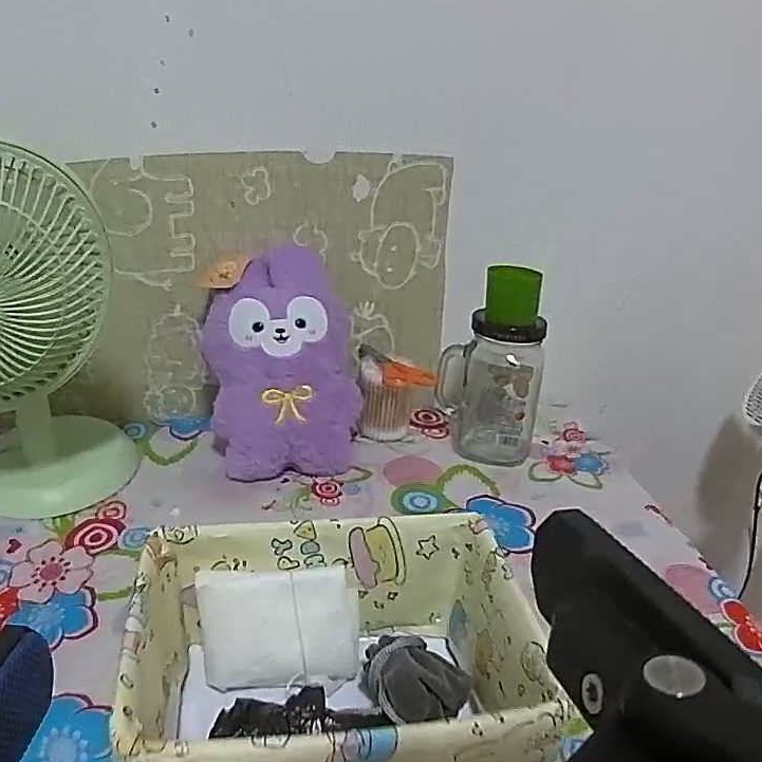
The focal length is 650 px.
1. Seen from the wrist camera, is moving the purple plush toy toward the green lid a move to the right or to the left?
right
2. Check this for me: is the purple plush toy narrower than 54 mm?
No.
